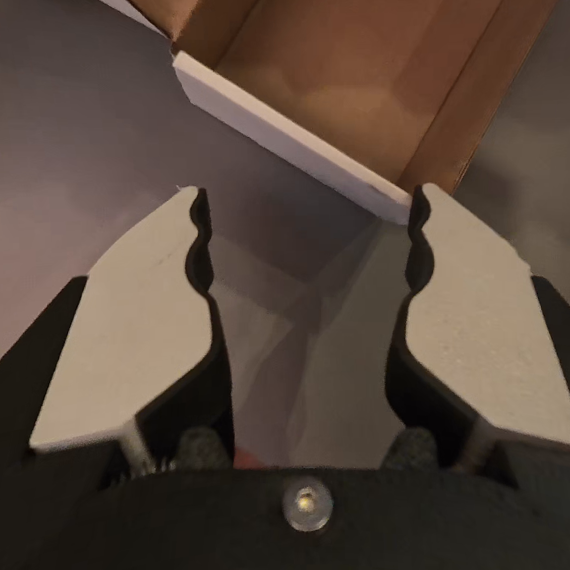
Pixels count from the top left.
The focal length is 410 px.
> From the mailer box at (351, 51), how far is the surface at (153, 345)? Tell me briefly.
About 163 mm.
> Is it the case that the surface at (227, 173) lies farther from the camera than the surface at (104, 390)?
yep
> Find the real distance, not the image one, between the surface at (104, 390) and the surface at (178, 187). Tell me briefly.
About 127 mm.
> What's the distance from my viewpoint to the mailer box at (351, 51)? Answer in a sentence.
It's about 173 mm away.
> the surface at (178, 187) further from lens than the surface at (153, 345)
yep
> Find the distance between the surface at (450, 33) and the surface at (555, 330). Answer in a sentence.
That's roughly 168 mm.
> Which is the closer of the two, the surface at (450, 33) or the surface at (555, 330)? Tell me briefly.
Looks like the surface at (555, 330).
